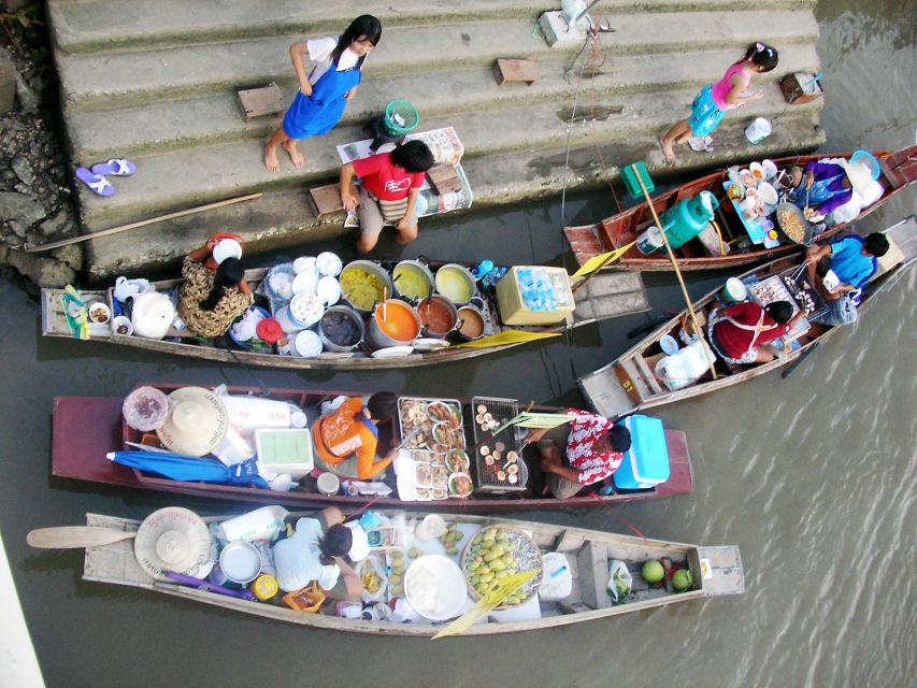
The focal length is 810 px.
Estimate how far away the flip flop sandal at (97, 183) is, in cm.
782.0
